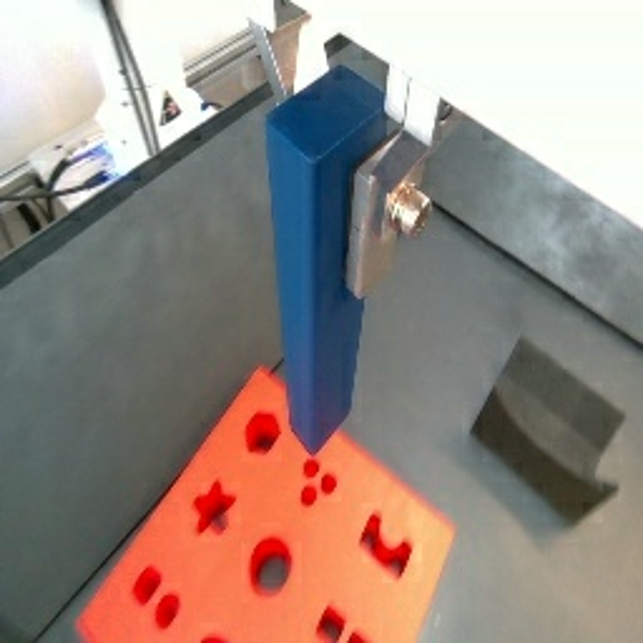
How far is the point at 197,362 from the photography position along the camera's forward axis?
1.407 feet

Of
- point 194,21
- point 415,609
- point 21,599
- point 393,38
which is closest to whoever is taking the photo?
point 393,38

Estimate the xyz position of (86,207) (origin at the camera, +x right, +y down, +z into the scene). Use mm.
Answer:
(-218, -84, 375)

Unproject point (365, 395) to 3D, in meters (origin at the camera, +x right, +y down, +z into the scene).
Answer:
(0.061, 0.064, 0.470)

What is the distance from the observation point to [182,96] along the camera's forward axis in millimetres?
575

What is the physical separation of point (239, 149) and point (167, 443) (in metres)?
0.258

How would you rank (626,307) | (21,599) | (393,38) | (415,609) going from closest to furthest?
(393,38) → (415,609) → (21,599) → (626,307)

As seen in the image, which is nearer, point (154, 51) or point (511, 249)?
point (154, 51)

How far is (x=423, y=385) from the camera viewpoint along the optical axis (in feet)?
1.565

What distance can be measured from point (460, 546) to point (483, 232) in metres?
0.351

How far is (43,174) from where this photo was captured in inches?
25.39

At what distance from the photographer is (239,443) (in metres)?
0.389

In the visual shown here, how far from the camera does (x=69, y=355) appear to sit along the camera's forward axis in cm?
36.2

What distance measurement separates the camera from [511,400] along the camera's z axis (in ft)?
1.505

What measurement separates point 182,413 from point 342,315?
1.026 ft

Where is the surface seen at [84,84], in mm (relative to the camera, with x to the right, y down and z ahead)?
(-444, -348, 753)

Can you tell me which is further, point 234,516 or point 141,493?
point 141,493

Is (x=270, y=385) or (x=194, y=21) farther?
(x=194, y=21)

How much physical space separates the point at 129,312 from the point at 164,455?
117 millimetres

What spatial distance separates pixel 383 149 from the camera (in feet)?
0.363

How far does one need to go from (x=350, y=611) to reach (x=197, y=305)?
0.271 metres

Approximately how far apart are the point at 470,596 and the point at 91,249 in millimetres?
437

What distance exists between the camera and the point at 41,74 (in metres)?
0.695
